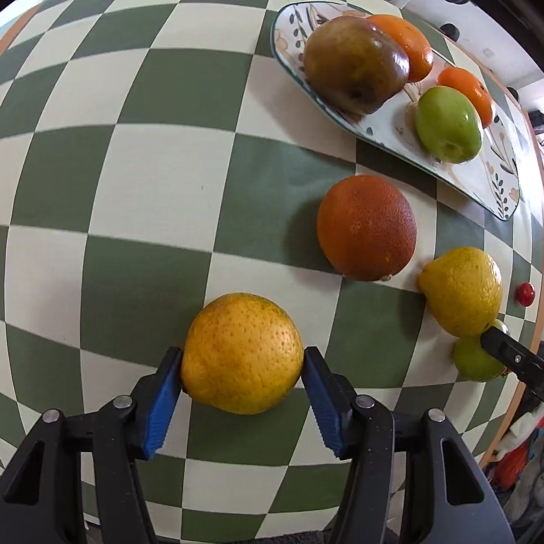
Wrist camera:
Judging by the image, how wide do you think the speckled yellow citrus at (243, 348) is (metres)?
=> Close to 0.047 m.
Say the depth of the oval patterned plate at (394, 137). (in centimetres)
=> That's 13.4 cm.
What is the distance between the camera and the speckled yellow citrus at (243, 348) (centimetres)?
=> About 8.7 cm.
